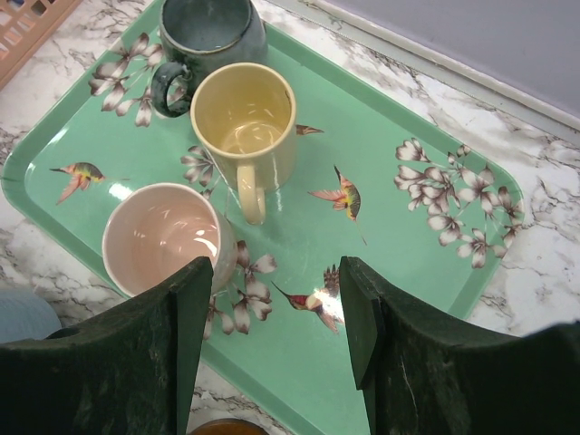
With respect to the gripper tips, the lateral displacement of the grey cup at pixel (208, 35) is 6.3 cm left.
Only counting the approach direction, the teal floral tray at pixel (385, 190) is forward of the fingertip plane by 16.4 cm.
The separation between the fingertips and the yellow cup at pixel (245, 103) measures 21.7 cm.
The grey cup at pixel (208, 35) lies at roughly 31.4 cm from the camera.
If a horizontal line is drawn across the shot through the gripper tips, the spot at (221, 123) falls above it.
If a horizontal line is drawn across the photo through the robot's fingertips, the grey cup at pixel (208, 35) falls above it.
